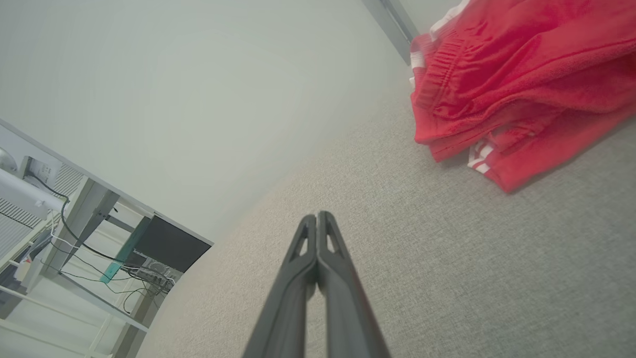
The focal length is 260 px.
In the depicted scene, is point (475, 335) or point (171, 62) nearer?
point (475, 335)

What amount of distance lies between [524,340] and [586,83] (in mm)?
149

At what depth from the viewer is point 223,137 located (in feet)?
2.684

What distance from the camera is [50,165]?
3.091ft

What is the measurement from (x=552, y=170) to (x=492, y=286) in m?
0.086

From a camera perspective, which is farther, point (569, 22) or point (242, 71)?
point (242, 71)

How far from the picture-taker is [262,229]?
42.9cm

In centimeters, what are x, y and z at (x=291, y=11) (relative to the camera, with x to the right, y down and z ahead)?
(-6.6, -40.9, 65.4)

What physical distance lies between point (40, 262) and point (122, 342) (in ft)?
3.732

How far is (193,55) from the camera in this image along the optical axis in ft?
2.264

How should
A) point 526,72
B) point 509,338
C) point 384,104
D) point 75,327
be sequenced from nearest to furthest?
point 509,338 → point 526,72 → point 384,104 → point 75,327

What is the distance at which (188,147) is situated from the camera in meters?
0.829

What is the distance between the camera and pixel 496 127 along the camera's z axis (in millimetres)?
182

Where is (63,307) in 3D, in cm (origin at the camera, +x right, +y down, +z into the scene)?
(-178.2, 89.4, 164.5)

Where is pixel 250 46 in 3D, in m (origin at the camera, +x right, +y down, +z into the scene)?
(-0.176, -0.343, 0.689)

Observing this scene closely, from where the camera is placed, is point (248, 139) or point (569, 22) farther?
point (248, 139)

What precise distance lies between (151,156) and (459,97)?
911 mm

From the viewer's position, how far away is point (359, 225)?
0.257m

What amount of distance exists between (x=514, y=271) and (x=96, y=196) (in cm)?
126.5

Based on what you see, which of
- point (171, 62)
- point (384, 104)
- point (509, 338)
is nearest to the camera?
point (509, 338)

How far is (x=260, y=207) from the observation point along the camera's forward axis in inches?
20.35

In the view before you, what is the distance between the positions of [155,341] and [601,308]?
26.12 inches

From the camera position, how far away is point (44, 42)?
62.8cm
